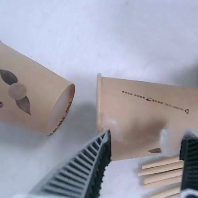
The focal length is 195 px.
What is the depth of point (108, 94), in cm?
13.3
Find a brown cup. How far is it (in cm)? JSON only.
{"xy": [152, 109], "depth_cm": 13.6}
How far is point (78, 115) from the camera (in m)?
0.201
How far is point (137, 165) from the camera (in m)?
0.187
